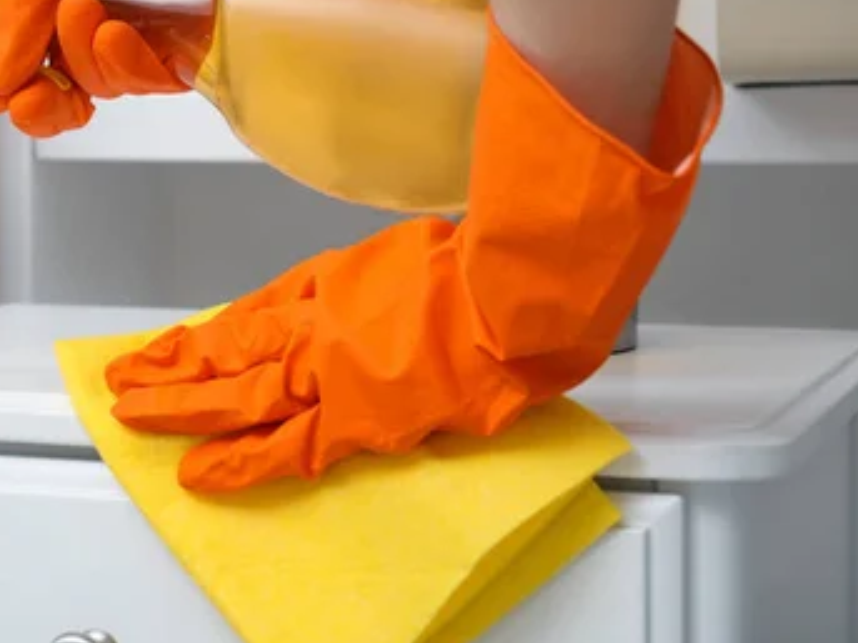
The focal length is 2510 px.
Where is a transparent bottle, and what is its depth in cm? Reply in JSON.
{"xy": [283, 53], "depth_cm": 109.0}
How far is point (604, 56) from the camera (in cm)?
93.0
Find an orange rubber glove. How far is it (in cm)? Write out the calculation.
Position in the image: (439, 298)
Edge pixels: (183, 464), (719, 108)
Apparent size = √((719 − 183)² + (464 − 108)²) = 643 px
Physical size ≈ 26.1 cm
Depth = focal length × physical size ÷ apparent size = 2510 × 26.1 ÷ 643 = 101.9 cm
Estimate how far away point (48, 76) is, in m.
1.126
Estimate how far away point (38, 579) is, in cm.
114.8
